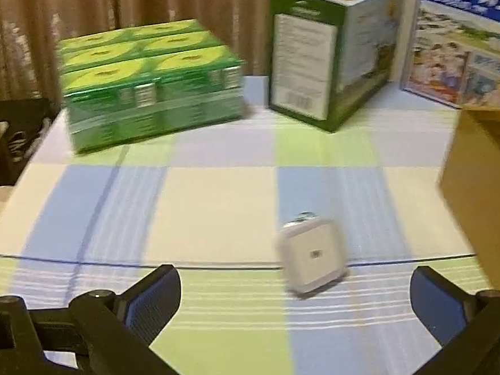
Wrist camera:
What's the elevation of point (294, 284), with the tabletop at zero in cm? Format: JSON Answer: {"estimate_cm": 1.7}
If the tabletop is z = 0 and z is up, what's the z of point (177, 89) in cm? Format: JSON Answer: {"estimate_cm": 7.4}
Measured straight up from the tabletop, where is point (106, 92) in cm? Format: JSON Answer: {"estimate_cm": 9.0}
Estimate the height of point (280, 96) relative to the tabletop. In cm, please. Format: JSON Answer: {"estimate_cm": 3.4}
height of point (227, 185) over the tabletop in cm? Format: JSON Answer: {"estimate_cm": 0.0}
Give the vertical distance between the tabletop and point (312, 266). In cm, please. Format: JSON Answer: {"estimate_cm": 2.7}
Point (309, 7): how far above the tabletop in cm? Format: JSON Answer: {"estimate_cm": 18.6}
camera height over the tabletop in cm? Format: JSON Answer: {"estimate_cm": 33.7}
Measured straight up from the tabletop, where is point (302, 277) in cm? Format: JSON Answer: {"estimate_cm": 2.3}
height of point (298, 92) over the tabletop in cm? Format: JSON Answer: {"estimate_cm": 5.1}
